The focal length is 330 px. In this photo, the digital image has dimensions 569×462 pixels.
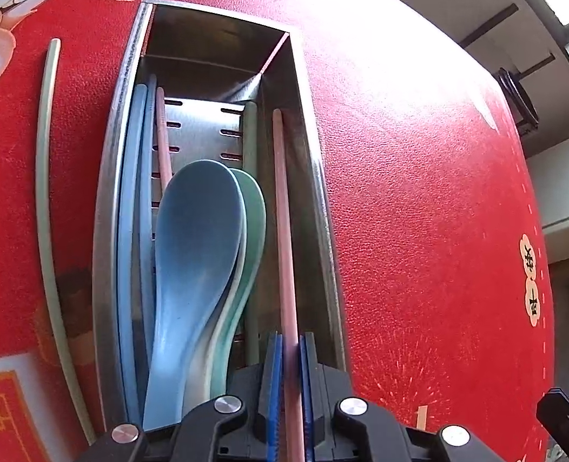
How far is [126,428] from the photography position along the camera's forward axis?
0.06m

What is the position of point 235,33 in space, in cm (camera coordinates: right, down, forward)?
(-2.9, -11.8, 17.3)

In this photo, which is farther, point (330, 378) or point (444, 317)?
point (444, 317)

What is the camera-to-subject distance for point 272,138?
183mm

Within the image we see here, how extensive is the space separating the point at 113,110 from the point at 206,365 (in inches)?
4.16

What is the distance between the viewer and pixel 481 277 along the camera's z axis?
0.26 metres

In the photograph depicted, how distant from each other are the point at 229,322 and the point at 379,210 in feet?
0.45

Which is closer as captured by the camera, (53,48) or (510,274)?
(53,48)

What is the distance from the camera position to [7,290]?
0.11 metres

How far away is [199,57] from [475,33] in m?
1.36

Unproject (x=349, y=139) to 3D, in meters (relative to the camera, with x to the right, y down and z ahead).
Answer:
(0.045, -0.065, 0.228)

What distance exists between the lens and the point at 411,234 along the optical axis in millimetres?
228

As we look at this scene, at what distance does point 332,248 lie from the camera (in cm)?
13.9

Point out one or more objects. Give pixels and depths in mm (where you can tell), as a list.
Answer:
- slim pink chopstick [286,242]
- steel tray [319,199]: 145 mm

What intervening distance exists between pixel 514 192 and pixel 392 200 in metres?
0.26

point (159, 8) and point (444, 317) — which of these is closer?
point (159, 8)

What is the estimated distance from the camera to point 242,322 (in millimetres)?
152

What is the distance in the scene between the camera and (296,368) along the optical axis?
108 millimetres
